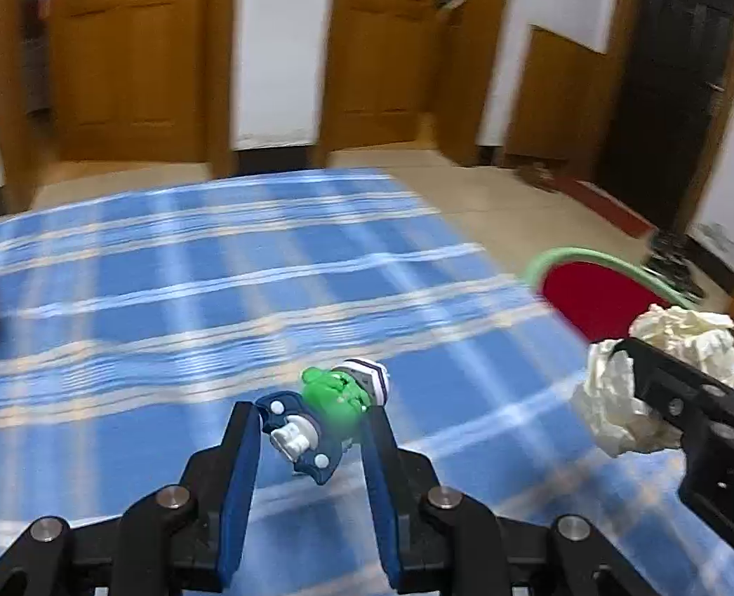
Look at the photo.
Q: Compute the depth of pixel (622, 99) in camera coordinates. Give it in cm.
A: About 228.5 cm
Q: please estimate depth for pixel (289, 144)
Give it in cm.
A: About 173.8 cm
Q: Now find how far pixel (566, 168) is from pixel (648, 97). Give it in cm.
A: About 80.0 cm
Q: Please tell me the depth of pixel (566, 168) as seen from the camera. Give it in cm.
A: About 263.5 cm
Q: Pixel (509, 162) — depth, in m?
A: About 2.414 m
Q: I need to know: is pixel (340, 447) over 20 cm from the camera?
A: Nope
